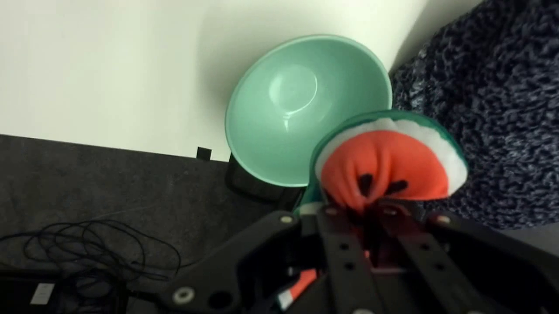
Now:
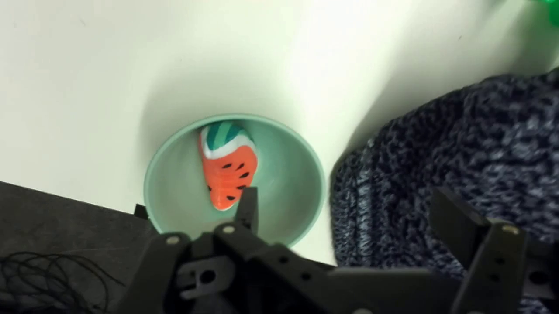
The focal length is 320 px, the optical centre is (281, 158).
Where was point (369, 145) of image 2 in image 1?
[421, 55]
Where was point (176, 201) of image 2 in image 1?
[249, 135]
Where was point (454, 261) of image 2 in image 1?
[509, 153]
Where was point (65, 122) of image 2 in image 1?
[125, 74]
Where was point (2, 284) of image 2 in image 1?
[43, 255]
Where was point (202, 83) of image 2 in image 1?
[255, 14]
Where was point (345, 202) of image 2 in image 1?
hidden
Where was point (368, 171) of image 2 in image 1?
[422, 81]
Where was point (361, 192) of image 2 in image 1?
[415, 103]
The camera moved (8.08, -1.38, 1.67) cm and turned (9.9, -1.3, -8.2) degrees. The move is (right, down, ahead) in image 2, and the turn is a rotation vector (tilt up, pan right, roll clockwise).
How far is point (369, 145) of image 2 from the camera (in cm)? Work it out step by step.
Match in image 1: (421, 55)
Lens distortion: small
With the camera's turn undone = (421, 55) rotated by (-9.9, 1.3, 8.2) degrees = (434, 133)
Disparity in x = 434 − 369 = 65 px
Pixels from centre = 434 − 281 = 153 px
Depth = (focal length × move right − pixels from centre × move ahead) / disparity = (320 × 8.08 − 153 × 1.67) / 65 = (2585.6 − 255.51) / 65 = 2330.09 / 65 = 35.8 cm
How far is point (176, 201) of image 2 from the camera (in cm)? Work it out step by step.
Match in image 1: (249, 135)
Lens distortion: small
With the camera's turn undone = (249, 135) rotated by (-9.9, 1.3, 8.2) degrees = (256, 186)
Disparity in x = 256 − 176 = 80 px
Pixels from centre = 256 − 281 = -25 px
Depth = (focal length × move right − pixels from centre × move ahead) / disparity = (320 × 8.08 − (-25) × 1.67) / 80 = (2585.6 − (-41.75)) / 80 = 2627.35 / 80 = 32.8 cm
